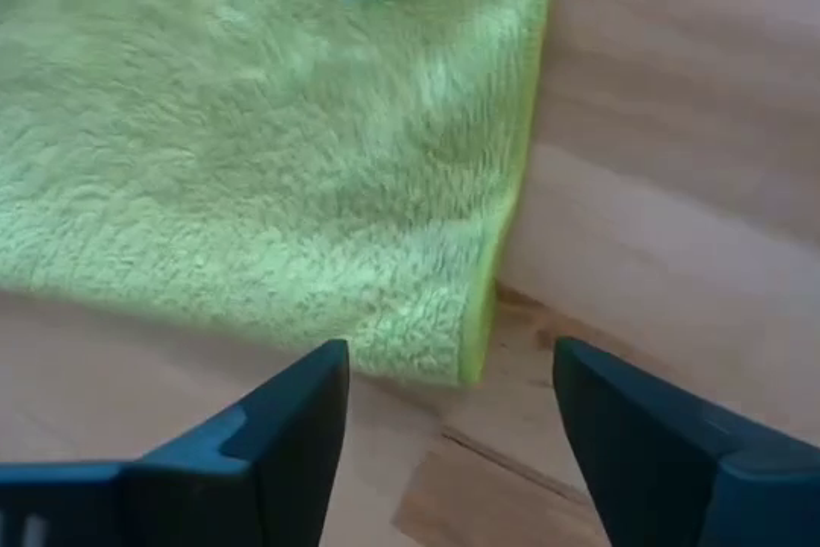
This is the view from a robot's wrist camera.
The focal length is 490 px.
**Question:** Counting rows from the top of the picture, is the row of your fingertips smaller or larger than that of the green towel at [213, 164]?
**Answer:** The row number is larger for the fingertips.

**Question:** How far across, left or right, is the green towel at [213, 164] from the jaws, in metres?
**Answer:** 0.082 m to the left, approximately.

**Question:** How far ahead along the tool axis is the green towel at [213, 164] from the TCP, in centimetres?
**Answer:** About 8.6 cm.

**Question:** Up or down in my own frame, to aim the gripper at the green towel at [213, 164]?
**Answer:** You'd move up.

